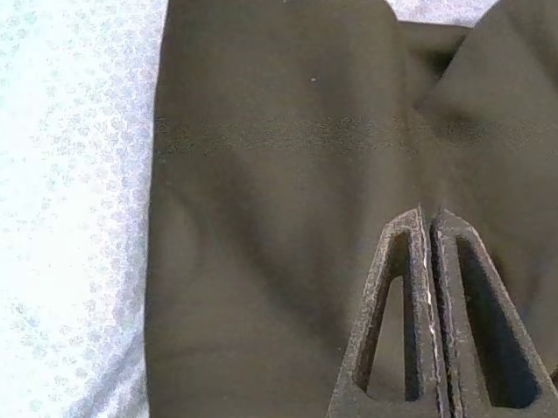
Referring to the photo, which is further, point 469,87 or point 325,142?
point 469,87

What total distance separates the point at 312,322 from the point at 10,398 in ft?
0.456

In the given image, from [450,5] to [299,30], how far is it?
0.174 meters

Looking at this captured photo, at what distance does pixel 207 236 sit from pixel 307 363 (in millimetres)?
71

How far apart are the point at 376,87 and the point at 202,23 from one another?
0.078 meters

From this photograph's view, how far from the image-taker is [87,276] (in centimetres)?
28.6

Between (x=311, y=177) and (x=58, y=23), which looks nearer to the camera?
(x=311, y=177)

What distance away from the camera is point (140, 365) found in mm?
279

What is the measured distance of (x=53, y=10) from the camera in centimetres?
31.4

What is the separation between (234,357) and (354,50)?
135 millimetres

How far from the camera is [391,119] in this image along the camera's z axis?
223mm

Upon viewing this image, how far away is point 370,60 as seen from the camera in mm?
222

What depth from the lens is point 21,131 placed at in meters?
0.298

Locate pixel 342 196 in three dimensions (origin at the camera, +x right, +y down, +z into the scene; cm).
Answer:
(2.6, -0.5, 22.7)

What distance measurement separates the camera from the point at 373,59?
0.222 meters

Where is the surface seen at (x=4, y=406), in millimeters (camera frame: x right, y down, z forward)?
(-118, 87, 266)

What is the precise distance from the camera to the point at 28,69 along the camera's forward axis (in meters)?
0.306

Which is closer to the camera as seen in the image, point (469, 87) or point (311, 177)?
point (311, 177)

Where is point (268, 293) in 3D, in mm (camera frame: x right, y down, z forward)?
(-4, 36, 246)

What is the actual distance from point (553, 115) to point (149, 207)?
0.211 metres

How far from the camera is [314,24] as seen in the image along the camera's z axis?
0.231 metres
